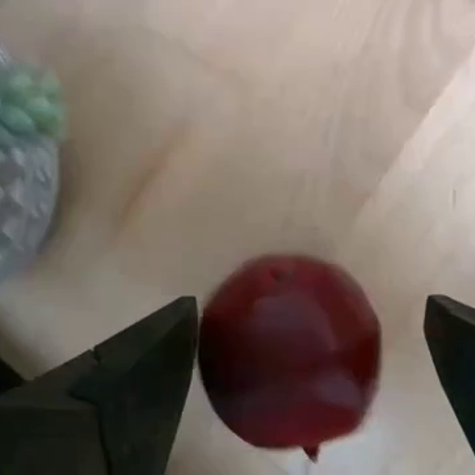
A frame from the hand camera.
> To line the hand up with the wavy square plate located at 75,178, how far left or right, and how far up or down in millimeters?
There isn't a wavy square plate in this view.
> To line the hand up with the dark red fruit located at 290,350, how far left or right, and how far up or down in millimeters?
6 mm to the left and 0 mm down in the end effector's frame.
